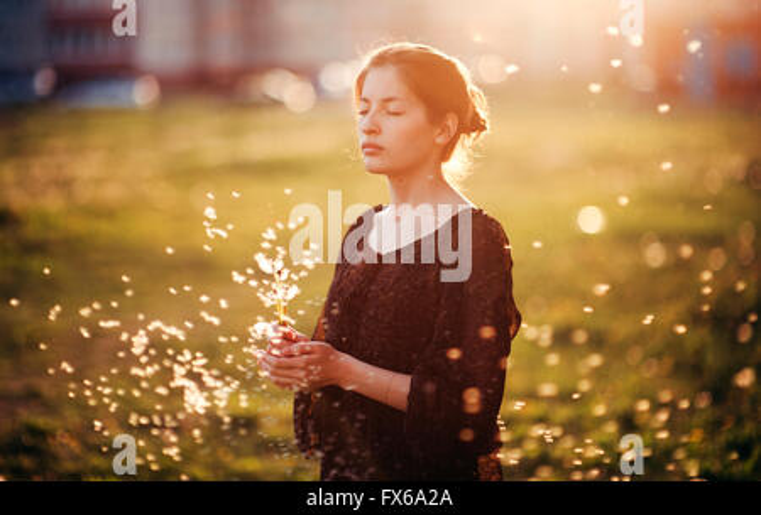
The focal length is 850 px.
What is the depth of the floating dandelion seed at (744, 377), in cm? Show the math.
Edges: (733, 378), (756, 378)
Actual span ≈ 16.8 cm
Apparent span = 756 - 733 = 23 px
Distance from the camera = focal length * actual span / apparent span = 850 * 16.8 / 23 = 620.9 cm
